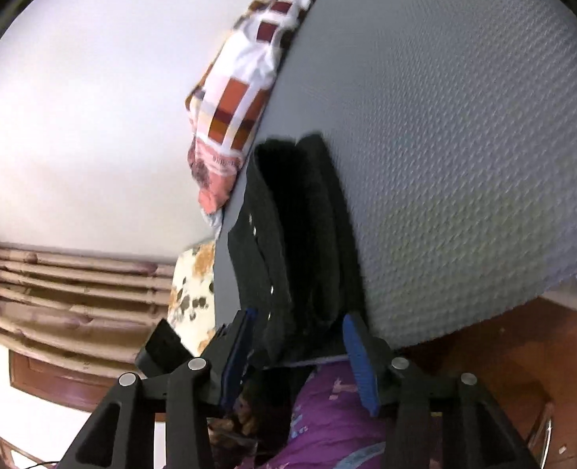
The estimated distance from point (126,273) to the pants seen at (297,230) is 144.4 cm.
The extra depth of point (168,133) over point (348,422) is 53.8 cm.
From where the picture was taken, point (126,273) is about 121.9 cm away.
The depth of point (382,312) is 13.6 cm.
